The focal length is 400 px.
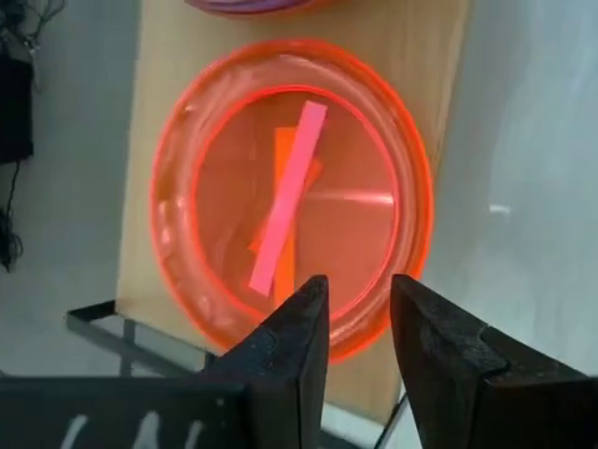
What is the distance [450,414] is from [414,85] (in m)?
0.143

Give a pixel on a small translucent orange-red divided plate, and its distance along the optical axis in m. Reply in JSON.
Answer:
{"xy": [287, 198], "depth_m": 0.205}

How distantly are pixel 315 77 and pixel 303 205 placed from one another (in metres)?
0.061

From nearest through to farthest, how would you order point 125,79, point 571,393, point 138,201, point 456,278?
point 571,393 → point 138,201 → point 456,278 → point 125,79

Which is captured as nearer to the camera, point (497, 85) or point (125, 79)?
point (497, 85)

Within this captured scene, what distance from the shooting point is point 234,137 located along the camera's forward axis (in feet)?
0.710

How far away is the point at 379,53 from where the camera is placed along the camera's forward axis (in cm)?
17.9

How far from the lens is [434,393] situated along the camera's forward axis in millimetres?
74

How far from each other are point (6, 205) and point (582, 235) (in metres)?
2.405

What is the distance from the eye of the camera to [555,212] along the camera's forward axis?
276mm

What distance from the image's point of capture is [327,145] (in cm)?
19.6

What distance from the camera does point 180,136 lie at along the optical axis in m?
0.220

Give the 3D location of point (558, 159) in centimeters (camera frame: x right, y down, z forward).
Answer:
(18.4, -4.6, 27.2)

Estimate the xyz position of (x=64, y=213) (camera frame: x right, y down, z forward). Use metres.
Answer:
(-1.085, -0.049, 1.937)

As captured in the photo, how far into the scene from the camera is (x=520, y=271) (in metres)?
0.290

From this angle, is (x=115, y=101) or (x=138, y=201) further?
(x=115, y=101)

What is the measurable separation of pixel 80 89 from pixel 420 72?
199.5 centimetres

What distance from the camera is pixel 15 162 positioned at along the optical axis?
6.602 feet
